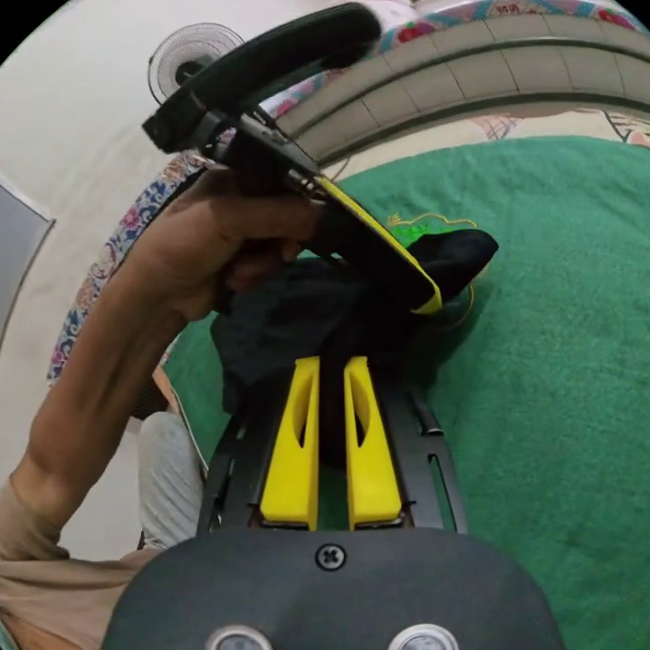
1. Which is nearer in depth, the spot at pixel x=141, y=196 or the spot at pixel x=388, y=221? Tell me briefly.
The nearer one is the spot at pixel x=388, y=221.
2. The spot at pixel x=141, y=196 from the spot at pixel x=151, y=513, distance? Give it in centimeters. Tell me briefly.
Best guess: 140.1 centimetres.
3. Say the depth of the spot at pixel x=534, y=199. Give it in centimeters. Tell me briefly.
The spot at pixel x=534, y=199 sits about 26.3 centimetres away.
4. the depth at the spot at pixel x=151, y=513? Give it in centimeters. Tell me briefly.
Somewhere near 46.6 centimetres.
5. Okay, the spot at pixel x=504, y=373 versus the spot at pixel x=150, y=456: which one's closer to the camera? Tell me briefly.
Looks like the spot at pixel x=504, y=373.
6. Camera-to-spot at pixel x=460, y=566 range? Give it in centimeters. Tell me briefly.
I'd estimate 3.2 centimetres.
